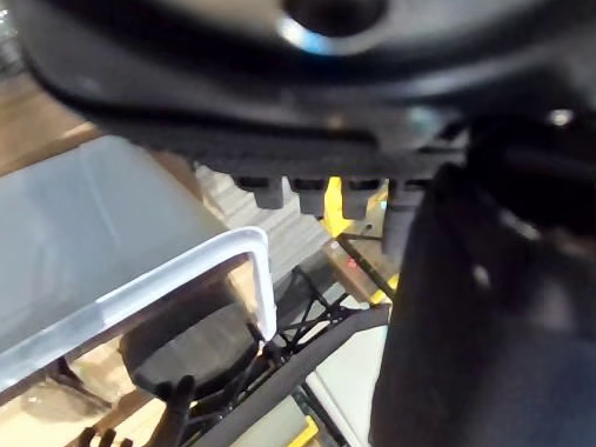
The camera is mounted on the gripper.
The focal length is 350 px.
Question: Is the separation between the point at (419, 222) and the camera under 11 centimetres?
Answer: yes

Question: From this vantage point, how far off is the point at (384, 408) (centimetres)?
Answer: I'd say 7.0 centimetres.

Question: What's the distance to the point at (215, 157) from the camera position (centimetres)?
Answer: Roughly 6.8 centimetres.

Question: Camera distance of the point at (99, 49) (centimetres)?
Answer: I'd estimate 5.0 centimetres.

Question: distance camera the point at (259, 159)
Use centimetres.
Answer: Its depth is about 7.0 centimetres.

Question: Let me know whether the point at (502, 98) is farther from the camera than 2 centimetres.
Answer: yes

